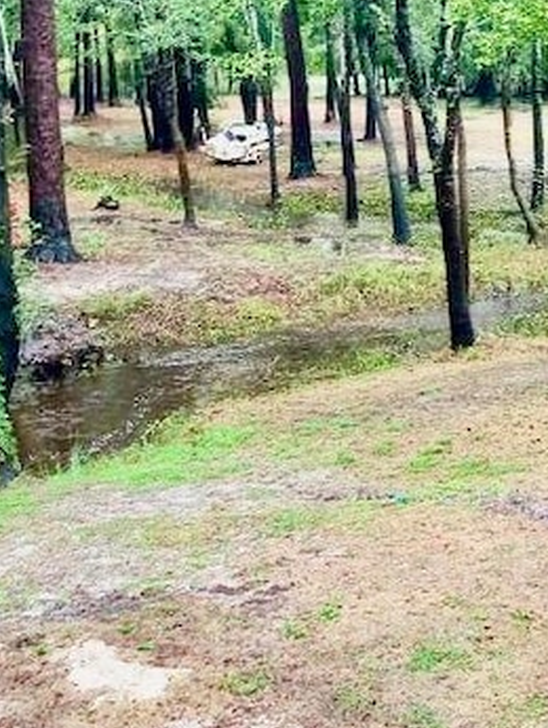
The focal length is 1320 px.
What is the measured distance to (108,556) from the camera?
33.5 feet

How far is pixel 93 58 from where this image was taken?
163 feet

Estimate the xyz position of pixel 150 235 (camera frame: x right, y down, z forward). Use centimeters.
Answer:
(-232, -242, 2514)

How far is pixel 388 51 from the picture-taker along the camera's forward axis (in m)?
26.2

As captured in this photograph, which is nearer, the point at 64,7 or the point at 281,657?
the point at 281,657

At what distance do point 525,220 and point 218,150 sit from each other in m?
15.4

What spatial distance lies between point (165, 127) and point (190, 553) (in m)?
29.8

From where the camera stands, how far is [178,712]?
24.4ft

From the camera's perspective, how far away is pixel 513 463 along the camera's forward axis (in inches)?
457

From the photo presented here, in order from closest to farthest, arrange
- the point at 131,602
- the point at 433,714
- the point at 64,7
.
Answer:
the point at 433,714, the point at 131,602, the point at 64,7

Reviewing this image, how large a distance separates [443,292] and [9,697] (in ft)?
46.1

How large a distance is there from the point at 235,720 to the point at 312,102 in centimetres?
4849

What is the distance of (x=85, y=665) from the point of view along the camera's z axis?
821 centimetres

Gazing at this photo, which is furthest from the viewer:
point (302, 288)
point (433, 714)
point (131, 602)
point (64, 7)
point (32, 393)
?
point (64, 7)

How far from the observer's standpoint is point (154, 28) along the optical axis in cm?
2431

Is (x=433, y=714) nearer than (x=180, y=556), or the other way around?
(x=433, y=714)

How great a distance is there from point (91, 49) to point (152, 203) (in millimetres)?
19063

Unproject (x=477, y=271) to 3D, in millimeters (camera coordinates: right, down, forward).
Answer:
(3379, -1534, 21788)

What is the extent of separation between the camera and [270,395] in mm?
15841

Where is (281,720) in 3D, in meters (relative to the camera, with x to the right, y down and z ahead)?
(0.04, 1.97, 7.23)

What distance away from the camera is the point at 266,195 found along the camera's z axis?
3090 cm

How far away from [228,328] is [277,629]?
36.6 ft

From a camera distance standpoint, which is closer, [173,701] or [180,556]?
[173,701]
